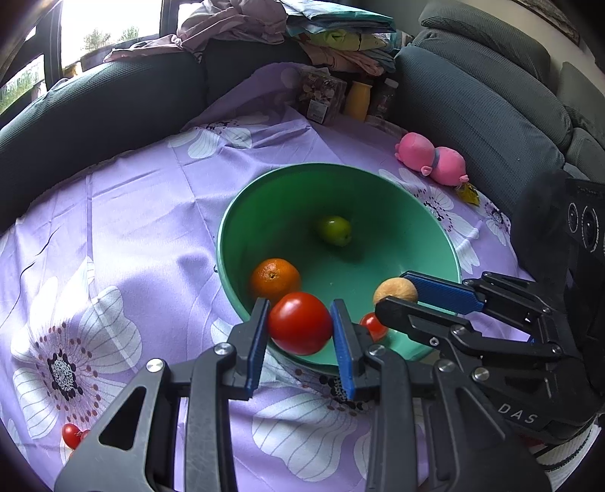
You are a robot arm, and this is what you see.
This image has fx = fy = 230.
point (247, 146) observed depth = 36.5 centimeters
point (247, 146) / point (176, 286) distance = 28.2 centimeters
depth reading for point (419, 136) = 42.5 centimeters
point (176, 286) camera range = 17.4 centimeters
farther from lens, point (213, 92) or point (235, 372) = Point (213, 92)
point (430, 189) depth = 41.8 centimeters
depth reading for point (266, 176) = 20.6 centimeters
